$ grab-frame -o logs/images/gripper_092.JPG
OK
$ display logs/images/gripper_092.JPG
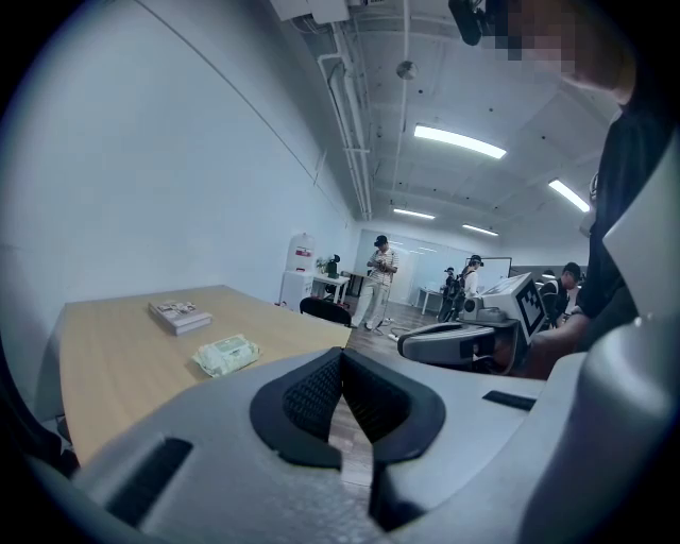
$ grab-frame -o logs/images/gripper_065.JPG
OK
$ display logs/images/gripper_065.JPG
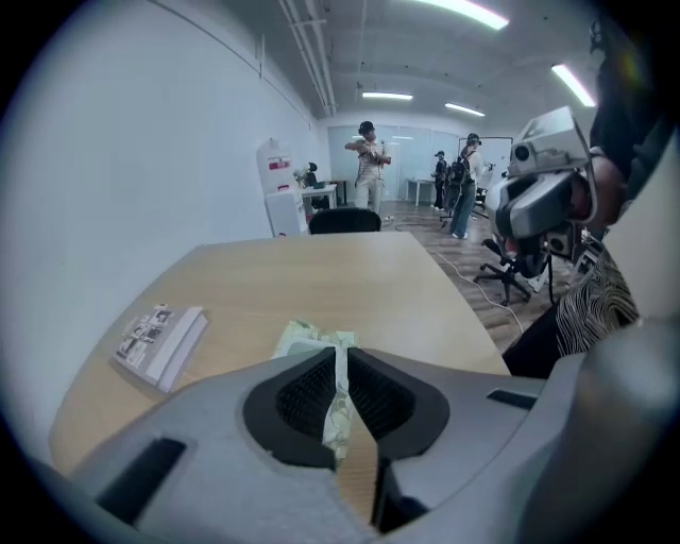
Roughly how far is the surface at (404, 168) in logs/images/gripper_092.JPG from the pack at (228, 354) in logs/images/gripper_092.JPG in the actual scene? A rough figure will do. 5.0 m
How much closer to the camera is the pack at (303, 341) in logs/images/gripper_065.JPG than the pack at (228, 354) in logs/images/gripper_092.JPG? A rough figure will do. 0.2 m
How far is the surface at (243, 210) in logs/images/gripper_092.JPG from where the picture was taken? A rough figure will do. 1.2 m
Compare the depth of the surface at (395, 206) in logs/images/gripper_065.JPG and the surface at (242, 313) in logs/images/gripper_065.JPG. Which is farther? the surface at (395, 206) in logs/images/gripper_065.JPG
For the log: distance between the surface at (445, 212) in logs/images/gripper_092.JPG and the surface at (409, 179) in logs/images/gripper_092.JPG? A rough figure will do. 1.8 m
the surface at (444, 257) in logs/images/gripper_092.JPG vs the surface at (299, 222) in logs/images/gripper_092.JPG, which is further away the surface at (444, 257) in logs/images/gripper_092.JPG
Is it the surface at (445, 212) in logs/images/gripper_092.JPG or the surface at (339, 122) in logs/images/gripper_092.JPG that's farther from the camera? the surface at (445, 212) in logs/images/gripper_092.JPG
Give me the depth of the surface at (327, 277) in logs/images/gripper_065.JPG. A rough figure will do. 0.4 m
